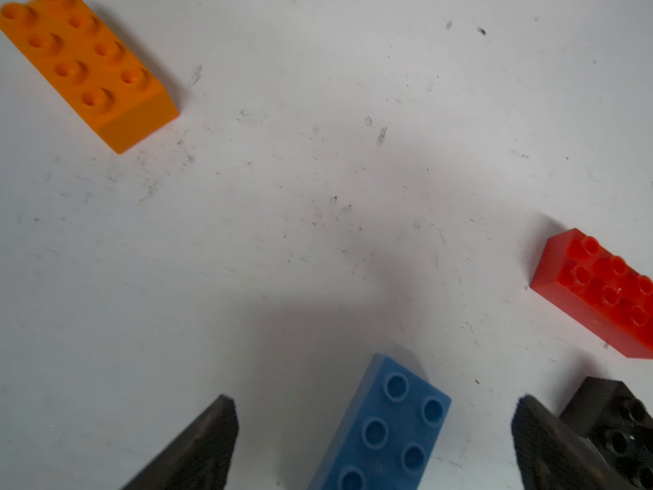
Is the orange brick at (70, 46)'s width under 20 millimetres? nope
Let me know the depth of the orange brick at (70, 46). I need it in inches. 5.1 inches
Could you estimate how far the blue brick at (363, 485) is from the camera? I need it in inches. 4.1 inches
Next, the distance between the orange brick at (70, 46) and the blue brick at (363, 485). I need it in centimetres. 19.4 centimetres
